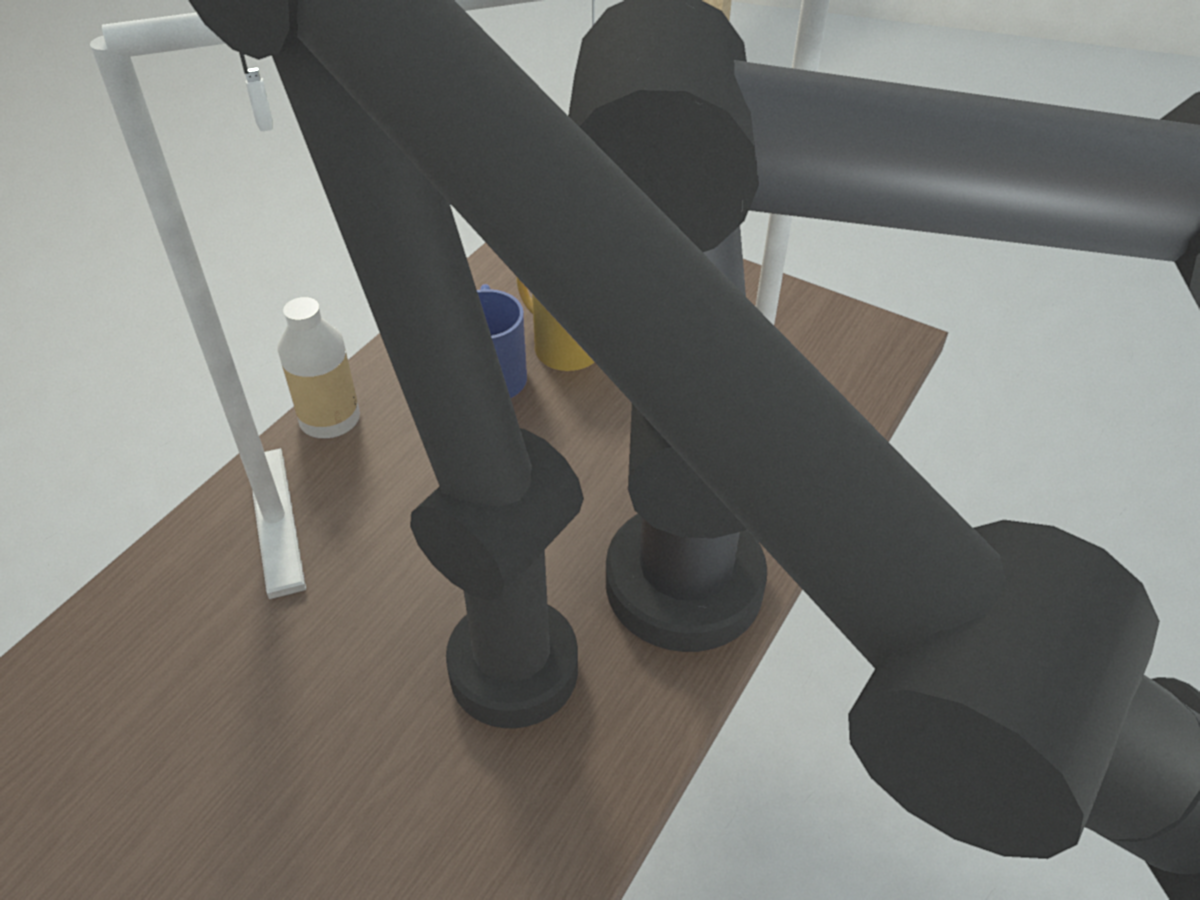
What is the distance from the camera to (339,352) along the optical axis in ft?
3.02

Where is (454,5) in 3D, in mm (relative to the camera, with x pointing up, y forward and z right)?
(179, 414, -58)

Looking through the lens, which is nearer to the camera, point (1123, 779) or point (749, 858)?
point (1123, 779)

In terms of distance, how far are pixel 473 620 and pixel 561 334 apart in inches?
14.70

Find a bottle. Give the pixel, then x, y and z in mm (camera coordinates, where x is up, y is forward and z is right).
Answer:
[317, 371], at (69, 912, -250)

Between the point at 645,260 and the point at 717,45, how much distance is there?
218 mm

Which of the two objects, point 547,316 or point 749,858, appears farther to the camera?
point 749,858

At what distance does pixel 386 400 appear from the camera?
1.01 m

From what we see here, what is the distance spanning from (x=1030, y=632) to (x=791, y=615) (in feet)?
4.54

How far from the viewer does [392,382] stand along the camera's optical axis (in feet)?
3.36

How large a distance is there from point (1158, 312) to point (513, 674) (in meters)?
1.99

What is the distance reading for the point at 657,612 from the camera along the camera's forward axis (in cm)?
80.1

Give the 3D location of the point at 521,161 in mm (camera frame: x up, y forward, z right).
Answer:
(107, 382, -29)

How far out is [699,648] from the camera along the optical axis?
80.9 cm

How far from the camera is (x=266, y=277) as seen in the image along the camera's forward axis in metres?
2.27

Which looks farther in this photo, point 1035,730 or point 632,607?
point 632,607

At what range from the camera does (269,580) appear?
33.31 inches

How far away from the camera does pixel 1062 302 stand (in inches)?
87.95
